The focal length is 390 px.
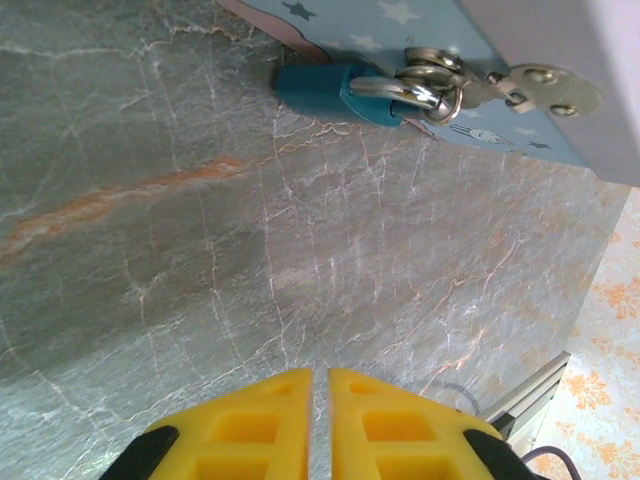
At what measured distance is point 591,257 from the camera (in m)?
0.436

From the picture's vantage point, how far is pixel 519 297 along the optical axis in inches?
12.12

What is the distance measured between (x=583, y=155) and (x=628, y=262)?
1.714 feet

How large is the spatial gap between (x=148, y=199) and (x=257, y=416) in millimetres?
54

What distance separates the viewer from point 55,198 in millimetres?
79

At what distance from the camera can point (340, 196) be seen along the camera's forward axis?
0.134 metres

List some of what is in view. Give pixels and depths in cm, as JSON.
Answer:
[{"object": "bare grey table", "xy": [200, 250], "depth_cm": 10.6}, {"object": "padlock", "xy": [325, 90], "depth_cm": 8.9}]

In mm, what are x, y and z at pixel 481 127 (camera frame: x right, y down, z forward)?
(49, -33, 114)

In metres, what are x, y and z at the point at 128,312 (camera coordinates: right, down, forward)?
(-0.047, 0.018, 0.098)

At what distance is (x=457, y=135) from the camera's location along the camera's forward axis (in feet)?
0.454

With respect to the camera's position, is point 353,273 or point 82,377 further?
point 353,273

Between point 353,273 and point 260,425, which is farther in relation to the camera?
point 353,273

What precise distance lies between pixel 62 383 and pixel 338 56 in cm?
10.2

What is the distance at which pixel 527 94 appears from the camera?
6.8 centimetres

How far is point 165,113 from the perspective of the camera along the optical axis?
8.8cm

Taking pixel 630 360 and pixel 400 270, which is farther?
pixel 630 360

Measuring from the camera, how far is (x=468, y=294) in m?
0.238

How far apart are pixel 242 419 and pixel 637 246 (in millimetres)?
599
